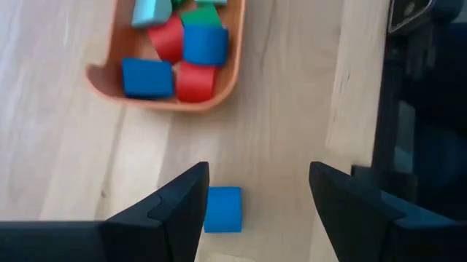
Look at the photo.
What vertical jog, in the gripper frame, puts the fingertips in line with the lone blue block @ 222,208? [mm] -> down 66 mm
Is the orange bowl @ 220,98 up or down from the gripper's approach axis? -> up
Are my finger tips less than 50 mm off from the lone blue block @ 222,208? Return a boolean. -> false
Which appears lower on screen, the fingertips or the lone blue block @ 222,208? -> the lone blue block @ 222,208
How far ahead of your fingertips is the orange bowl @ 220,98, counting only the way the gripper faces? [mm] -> 65 mm
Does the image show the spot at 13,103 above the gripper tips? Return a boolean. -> true
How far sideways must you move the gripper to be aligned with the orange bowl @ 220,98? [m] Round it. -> left 0.02 m
